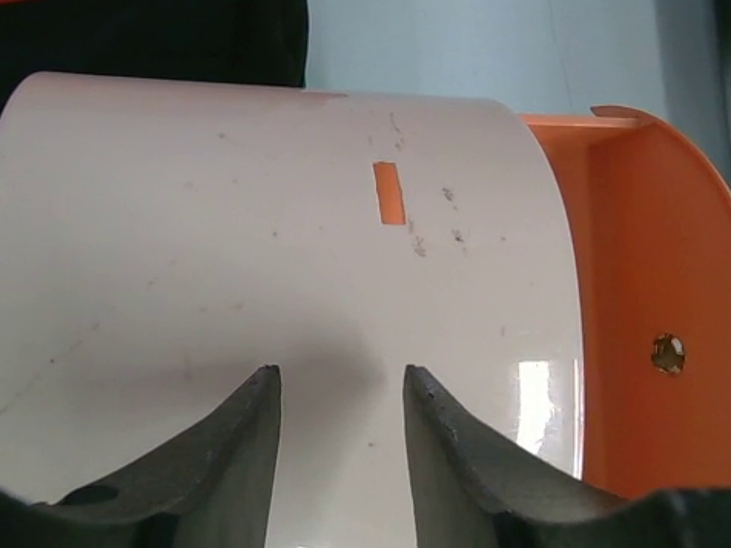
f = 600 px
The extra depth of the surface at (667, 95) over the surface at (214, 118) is 33.0 centimeters.
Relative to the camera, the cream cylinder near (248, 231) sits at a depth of 15.6 centimeters.
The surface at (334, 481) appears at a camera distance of 15.3 centimeters.
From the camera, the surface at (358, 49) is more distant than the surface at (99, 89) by 24.8 centimeters.
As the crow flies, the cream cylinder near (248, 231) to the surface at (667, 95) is 46.7 centimeters.
